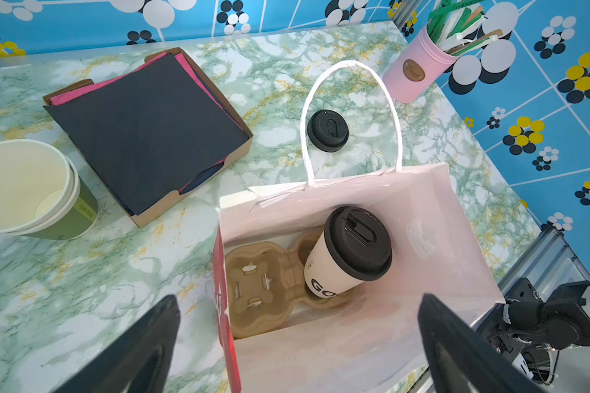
- Splitting the photo into two halves along a vertical line through the gripper, is the loose black lid at x=327, y=131 found in the right or left part?
A) left
B) right
- B
- From the camera's perspective, should a hand pushing the loose black lid at x=327, y=131 sideways away from the gripper start on its left or right side?
A) left
B) right
- A
